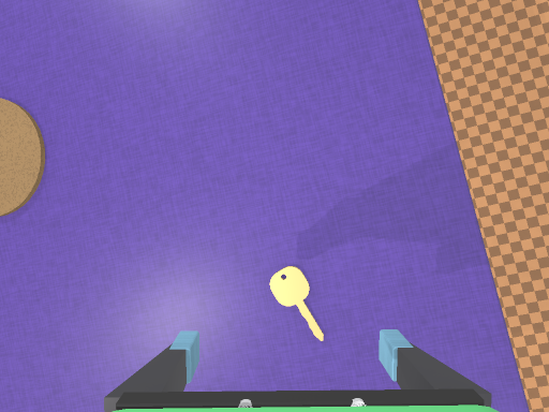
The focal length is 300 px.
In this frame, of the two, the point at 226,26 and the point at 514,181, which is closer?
the point at 226,26

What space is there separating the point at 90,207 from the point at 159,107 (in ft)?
0.323

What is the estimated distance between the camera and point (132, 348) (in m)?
0.235

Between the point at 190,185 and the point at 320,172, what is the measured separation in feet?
0.327

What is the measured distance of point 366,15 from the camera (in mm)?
212

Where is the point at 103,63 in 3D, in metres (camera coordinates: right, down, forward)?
(-0.139, -0.116, 0.241)

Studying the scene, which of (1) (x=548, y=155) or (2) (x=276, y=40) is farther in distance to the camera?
(1) (x=548, y=155)

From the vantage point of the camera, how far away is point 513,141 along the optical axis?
0.790 meters

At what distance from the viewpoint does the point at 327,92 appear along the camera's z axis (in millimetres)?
215

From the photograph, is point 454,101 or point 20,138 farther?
point 454,101

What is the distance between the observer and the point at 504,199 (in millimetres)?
792

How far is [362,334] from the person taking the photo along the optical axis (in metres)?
0.210

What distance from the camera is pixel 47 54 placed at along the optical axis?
248 millimetres

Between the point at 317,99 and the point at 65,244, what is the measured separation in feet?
0.764

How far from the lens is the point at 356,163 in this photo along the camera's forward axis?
0.696 feet

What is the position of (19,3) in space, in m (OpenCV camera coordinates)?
(-0.217, -0.172, 0.252)

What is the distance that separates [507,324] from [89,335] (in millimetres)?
969
